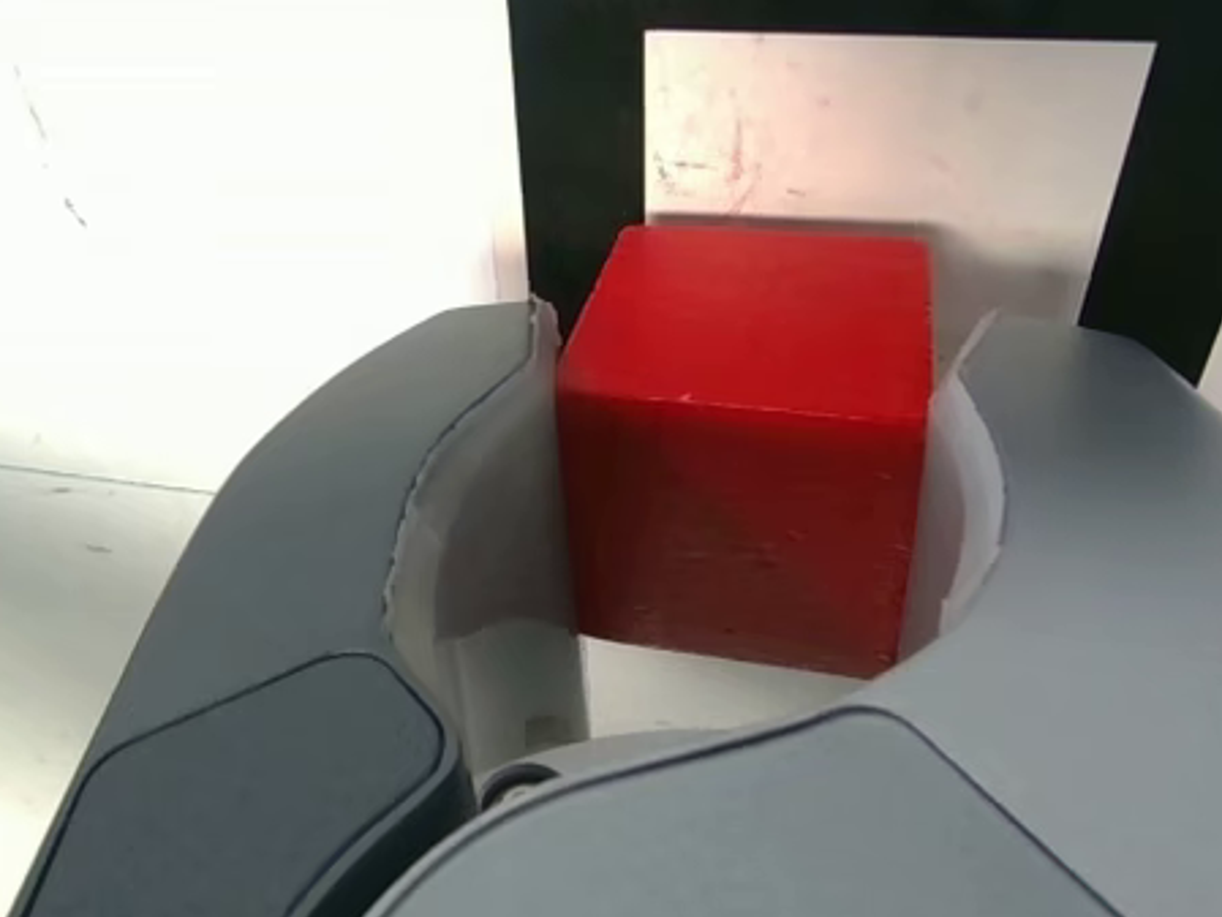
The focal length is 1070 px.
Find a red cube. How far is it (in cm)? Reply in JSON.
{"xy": [747, 368], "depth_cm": 11.3}
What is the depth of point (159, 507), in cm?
21.5
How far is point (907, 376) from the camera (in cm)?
11.0
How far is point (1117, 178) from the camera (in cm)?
13.4
